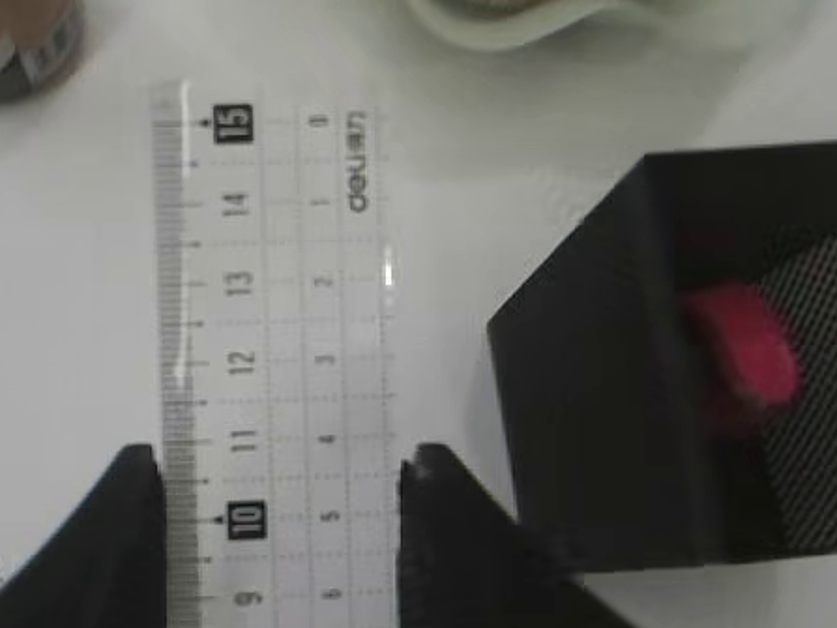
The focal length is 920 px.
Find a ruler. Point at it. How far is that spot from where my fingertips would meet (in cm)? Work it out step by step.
Where the fingertips would meet: pixel (279, 472), depth ≈ 12.1 cm
Ruler: pixel (278, 460), depth ≈ 11.4 cm
Ahead = object depth - fingertip depth = 11.4 - 12.1 = -0.7 cm
Right of the fingertips ≈ 0.0 cm
Down from the fingertips ≈ -0.3 cm
Total distance = √(ahead² + right² + down²) = √((-0.7)² + 0.0² + (-0.3)²) = 0.8 cm
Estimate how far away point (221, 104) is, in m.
0.111
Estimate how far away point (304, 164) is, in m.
0.112
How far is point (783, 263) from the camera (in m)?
0.233
